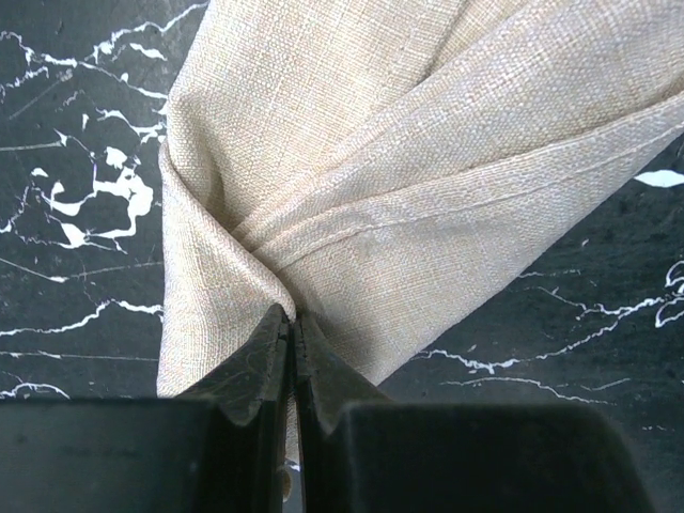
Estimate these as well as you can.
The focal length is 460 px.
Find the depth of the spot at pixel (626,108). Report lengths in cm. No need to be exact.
12
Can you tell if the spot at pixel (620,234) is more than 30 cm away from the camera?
No
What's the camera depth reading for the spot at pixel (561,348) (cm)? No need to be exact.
15
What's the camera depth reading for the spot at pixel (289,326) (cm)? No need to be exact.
13
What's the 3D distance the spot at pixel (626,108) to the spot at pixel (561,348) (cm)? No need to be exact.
7
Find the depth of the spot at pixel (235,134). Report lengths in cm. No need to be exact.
13
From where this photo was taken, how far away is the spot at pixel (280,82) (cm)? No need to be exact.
13
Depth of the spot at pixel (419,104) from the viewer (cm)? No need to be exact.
12
